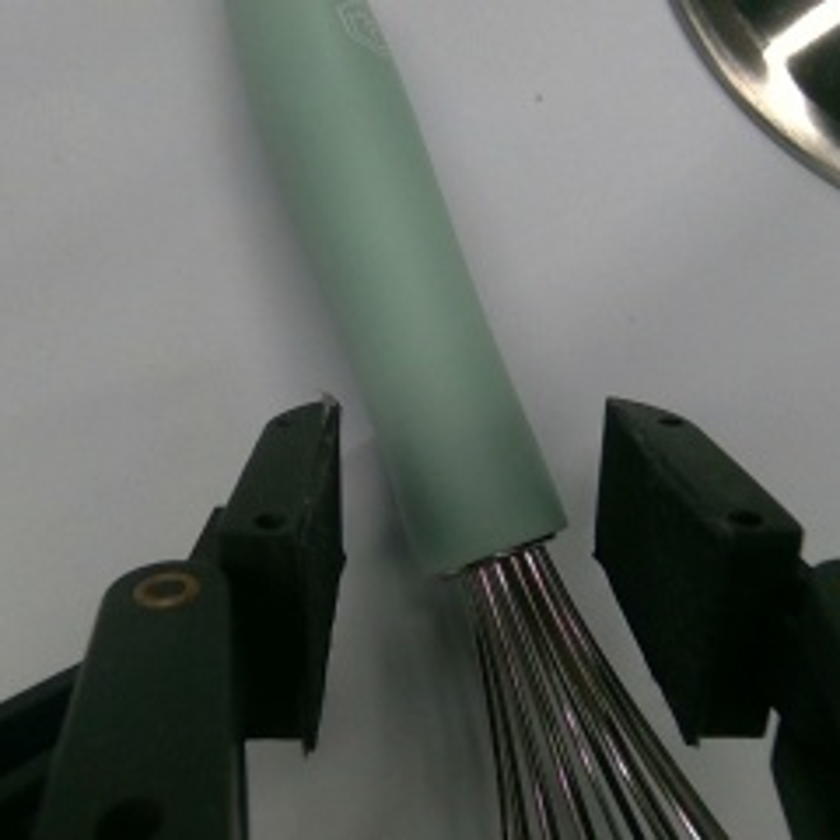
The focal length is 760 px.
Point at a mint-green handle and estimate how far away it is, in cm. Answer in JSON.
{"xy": [470, 481], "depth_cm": 10.1}
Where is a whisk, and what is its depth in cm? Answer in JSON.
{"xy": [589, 778], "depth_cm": 9.9}
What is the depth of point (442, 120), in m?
0.140
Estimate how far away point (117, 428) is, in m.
0.128
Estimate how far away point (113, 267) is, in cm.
13.3
